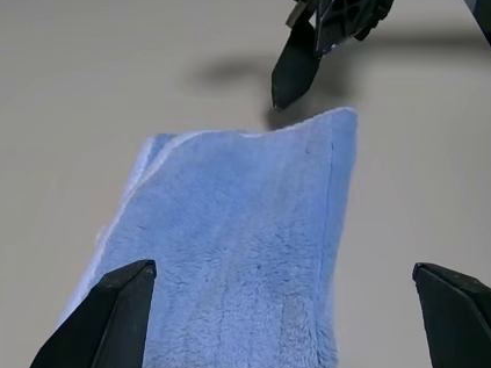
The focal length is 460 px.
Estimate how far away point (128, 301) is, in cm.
10.1
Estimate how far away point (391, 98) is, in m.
0.379
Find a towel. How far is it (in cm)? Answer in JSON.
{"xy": [235, 211], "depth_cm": 27.3}
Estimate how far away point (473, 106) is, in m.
0.360
